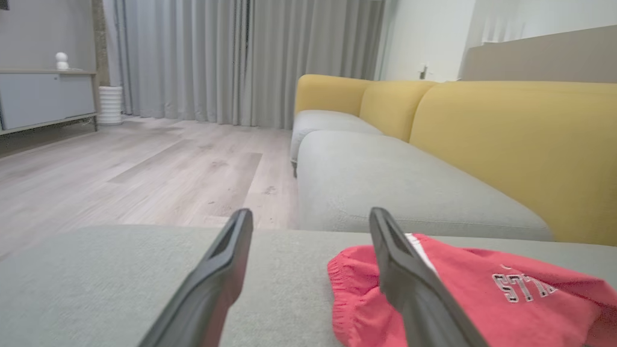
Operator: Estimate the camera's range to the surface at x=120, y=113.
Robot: roughly 2.888 meters
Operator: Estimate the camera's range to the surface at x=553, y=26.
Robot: roughly 1.433 meters
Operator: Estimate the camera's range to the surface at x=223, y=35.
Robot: roughly 3.372 meters
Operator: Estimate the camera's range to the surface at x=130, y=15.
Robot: roughly 3.249 meters
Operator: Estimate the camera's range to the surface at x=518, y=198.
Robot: roughly 0.829 meters
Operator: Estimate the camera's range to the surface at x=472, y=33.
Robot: roughly 1.717 meters
